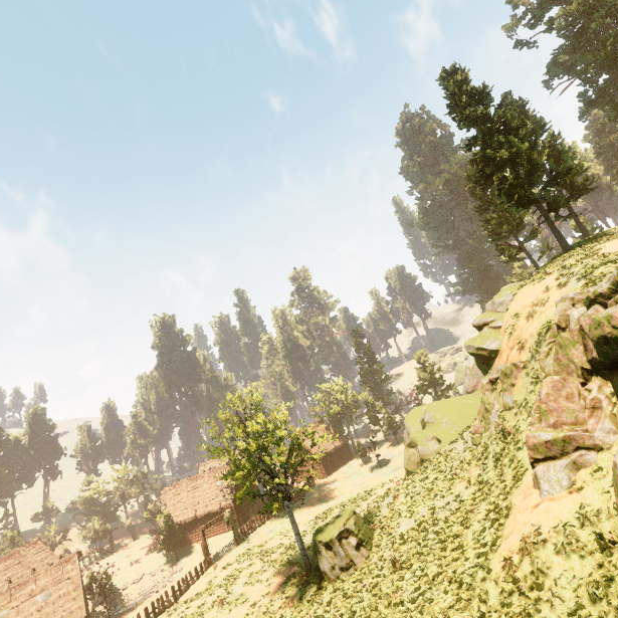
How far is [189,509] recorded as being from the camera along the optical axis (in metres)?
45.4

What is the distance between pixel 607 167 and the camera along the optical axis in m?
59.0

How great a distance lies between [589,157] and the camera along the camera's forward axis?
70.2 m

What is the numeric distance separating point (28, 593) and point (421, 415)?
40153 millimetres

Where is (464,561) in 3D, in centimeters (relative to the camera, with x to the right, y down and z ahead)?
(620, 1005, 1269)

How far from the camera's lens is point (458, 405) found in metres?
30.7

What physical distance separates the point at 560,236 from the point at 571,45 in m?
33.4

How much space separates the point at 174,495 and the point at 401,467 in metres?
34.8

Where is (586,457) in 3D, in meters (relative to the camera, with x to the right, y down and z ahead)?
(9.48, 5.09, 10.94)

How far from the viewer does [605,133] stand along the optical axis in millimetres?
58999

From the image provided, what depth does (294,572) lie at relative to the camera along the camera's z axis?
22.0 meters

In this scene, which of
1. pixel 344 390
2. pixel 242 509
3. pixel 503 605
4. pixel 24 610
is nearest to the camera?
pixel 503 605

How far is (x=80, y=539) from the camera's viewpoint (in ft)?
234

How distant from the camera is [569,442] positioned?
37.3ft

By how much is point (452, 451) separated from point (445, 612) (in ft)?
43.1

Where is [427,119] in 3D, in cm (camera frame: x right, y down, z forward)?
(2895, -4627, 7910)

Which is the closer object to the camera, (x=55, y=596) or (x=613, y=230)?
(x=613, y=230)

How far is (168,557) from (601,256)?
56963 millimetres

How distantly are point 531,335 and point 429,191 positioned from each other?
6643 centimetres

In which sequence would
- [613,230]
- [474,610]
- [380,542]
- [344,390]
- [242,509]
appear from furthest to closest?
1. [344,390]
2. [242,509]
3. [613,230]
4. [380,542]
5. [474,610]

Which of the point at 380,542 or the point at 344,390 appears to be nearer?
the point at 380,542

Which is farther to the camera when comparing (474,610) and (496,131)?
(496,131)

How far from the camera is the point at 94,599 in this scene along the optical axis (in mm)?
37738
